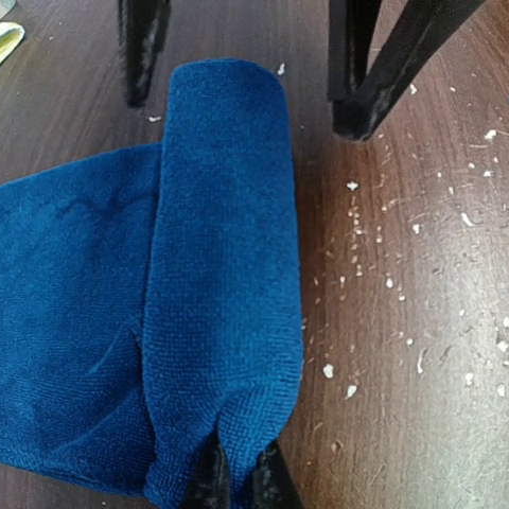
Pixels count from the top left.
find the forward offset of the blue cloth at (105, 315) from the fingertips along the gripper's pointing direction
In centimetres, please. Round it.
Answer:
4 cm.
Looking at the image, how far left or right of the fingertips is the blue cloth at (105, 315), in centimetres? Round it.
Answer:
5 cm to the left.
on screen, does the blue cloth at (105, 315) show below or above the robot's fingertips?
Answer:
Above.
